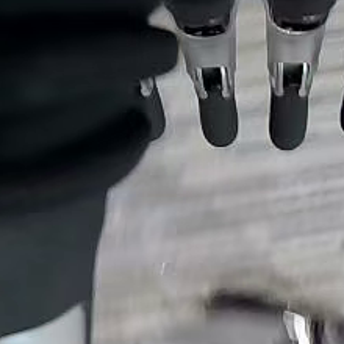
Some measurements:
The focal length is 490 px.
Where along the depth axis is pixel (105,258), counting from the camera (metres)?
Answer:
0.679 meters
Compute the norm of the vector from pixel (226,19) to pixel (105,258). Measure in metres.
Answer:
0.572 meters
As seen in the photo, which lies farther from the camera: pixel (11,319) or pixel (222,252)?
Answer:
Pixel (222,252)
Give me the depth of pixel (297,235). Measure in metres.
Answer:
0.652 meters
